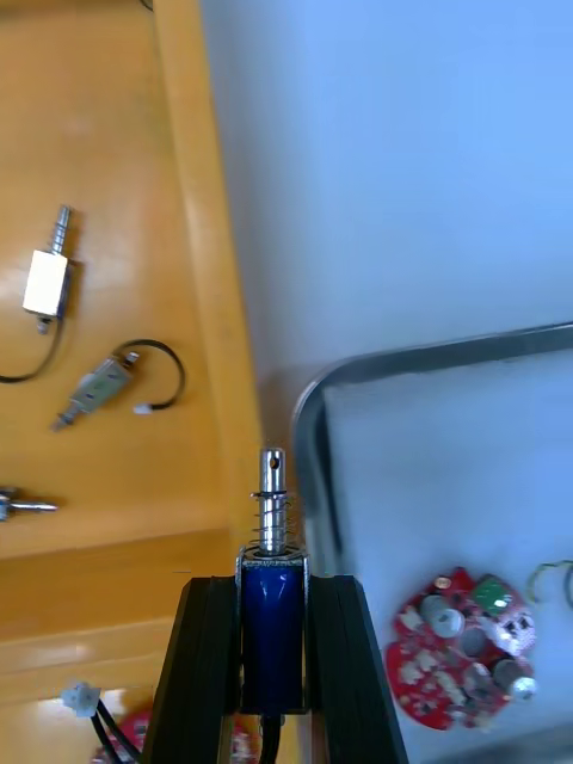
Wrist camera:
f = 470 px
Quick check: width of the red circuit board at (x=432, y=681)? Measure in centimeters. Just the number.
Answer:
9.1
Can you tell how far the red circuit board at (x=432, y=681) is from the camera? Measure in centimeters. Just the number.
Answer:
25.7
